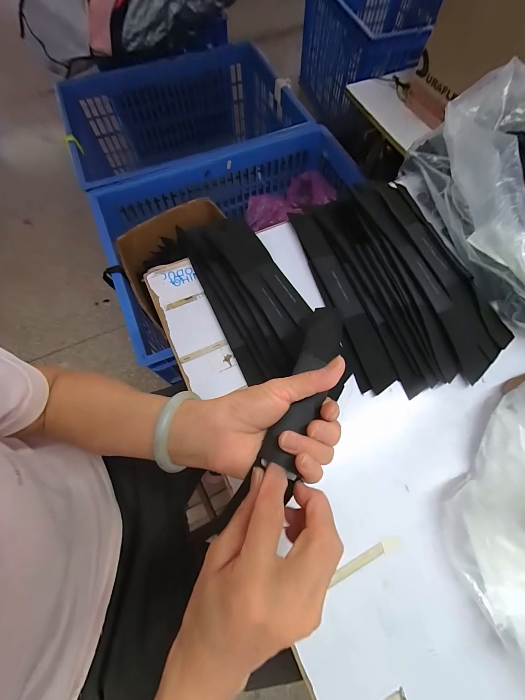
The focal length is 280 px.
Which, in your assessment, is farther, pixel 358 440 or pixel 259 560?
pixel 358 440

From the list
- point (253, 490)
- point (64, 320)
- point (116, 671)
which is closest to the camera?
point (253, 490)

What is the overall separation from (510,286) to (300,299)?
269 millimetres

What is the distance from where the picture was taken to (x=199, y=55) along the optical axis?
3.789 feet

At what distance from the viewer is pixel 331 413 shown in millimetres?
223

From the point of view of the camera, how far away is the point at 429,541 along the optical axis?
0.982 ft

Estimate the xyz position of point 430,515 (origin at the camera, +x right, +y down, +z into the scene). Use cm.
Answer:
(18.1, 17.9, 30.5)

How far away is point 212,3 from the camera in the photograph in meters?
1.073

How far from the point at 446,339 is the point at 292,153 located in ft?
3.090

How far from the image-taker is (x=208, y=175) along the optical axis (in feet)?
3.140

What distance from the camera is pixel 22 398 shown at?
9.39 inches

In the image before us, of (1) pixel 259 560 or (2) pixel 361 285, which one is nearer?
(1) pixel 259 560

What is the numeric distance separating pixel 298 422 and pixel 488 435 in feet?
0.810

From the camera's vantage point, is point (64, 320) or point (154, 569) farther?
point (64, 320)

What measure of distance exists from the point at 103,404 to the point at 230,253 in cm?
25.8

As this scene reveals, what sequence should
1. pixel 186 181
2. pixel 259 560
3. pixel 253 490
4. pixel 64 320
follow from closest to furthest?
pixel 259 560 < pixel 253 490 < pixel 186 181 < pixel 64 320

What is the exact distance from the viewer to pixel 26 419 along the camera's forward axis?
250mm

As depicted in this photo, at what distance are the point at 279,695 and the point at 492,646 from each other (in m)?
0.926

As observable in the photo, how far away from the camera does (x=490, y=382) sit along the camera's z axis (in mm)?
369

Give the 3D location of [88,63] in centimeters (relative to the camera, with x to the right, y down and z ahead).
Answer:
(-62.7, -102.9, 103.8)

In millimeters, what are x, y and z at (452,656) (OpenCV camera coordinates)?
(180, 292, 267)

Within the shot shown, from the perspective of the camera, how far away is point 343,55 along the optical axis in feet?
4.881

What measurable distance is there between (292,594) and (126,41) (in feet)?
5.148
